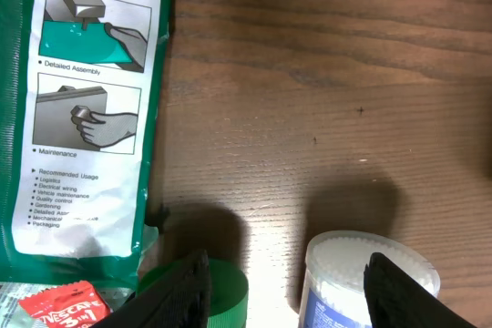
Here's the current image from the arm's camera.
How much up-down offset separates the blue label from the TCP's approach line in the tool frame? 3.0 inches down in the wrist view.
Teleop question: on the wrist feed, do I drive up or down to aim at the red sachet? Move the hand down.
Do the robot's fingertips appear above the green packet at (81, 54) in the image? No.
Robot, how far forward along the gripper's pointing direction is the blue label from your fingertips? Close to 1.7 inches.
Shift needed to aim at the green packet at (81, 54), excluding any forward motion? 4.5 inches left and 2.2 inches up should do it.
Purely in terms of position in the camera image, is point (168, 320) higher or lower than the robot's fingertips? Point (168, 320) is lower in the camera image.
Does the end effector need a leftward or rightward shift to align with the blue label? From what I can see, right.
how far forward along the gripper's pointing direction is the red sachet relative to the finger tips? 1.6 inches.
